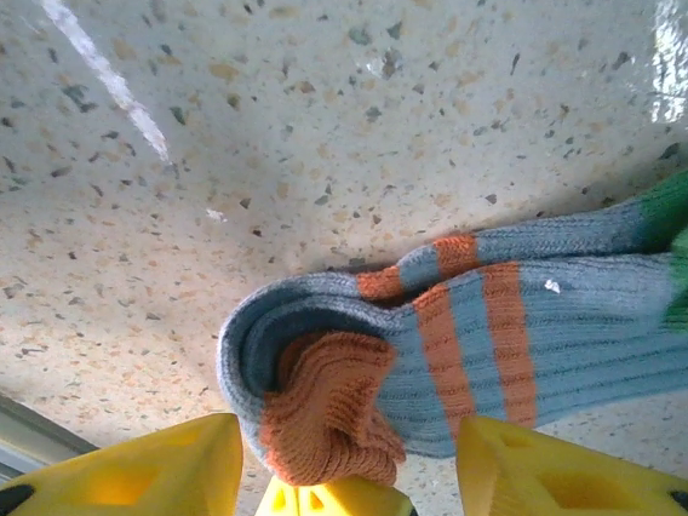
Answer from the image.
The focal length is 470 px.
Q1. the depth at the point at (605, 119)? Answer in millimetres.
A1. About 98 millimetres from the camera.

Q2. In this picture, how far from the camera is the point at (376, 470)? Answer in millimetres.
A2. Close to 151 millimetres.

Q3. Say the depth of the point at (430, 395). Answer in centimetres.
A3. 14.4 centimetres, roughly.

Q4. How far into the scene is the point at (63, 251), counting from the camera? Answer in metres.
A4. Approximately 0.108 metres.

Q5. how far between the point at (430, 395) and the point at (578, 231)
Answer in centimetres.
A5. About 6.5 centimetres, straight-line.

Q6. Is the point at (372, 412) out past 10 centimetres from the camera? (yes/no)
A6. yes

